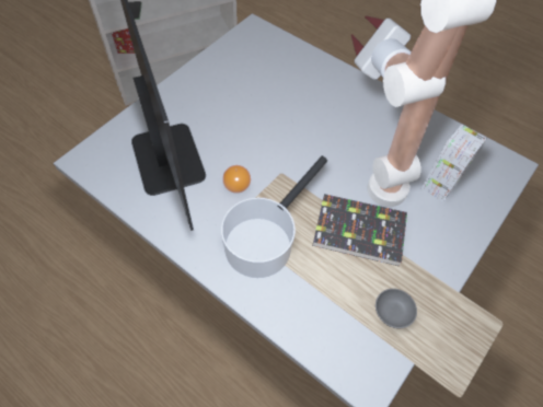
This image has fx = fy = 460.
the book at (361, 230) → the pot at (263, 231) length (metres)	0.246
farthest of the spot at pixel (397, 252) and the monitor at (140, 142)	monitor at (140, 142)
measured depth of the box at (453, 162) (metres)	1.109
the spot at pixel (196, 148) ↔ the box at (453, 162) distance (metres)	0.672
